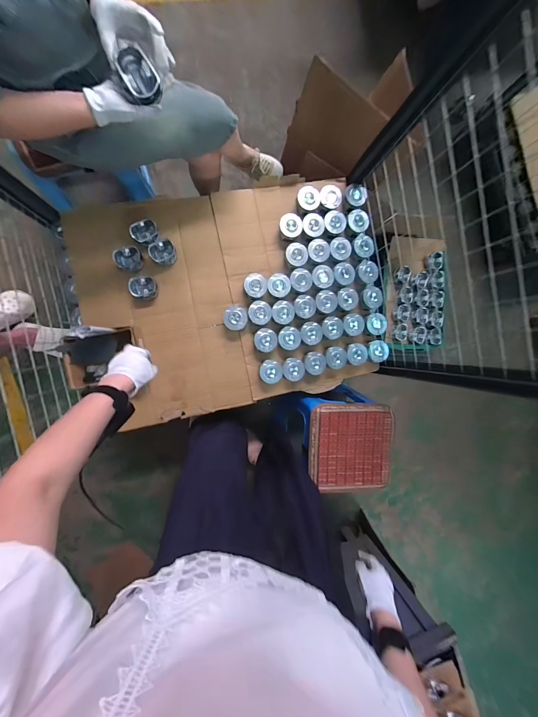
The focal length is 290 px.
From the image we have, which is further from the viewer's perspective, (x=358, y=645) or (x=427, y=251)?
(x=427, y=251)

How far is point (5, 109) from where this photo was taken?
1.675 feet

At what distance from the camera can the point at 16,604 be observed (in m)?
0.176

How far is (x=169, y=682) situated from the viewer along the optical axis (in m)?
0.196

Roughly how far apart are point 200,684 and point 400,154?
3.348 feet

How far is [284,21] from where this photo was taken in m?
1.146

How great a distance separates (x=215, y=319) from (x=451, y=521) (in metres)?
1.462

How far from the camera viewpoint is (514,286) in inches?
21.81

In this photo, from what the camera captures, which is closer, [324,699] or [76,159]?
[324,699]

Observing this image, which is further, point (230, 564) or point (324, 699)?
point (230, 564)

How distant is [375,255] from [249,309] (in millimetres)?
464

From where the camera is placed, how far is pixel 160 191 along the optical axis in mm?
1259

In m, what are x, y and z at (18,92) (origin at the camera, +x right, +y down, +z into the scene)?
(-0.435, -0.462, 0.508)

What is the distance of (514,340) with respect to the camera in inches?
22.58

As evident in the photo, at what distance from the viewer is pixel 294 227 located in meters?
0.922

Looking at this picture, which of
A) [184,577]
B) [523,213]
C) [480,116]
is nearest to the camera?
[184,577]

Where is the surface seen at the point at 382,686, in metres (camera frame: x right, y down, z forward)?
(0.090, 0.262, 0.234)

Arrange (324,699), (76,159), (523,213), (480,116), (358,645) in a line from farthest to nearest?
1. (523,213)
2. (76,159)
3. (480,116)
4. (358,645)
5. (324,699)

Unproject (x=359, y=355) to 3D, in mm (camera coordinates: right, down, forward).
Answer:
(304, -11, 979)

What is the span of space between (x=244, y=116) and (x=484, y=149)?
1.054 meters

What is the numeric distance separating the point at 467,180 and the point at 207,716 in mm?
853

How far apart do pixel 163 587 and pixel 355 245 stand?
0.994 meters

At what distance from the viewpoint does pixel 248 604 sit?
272mm
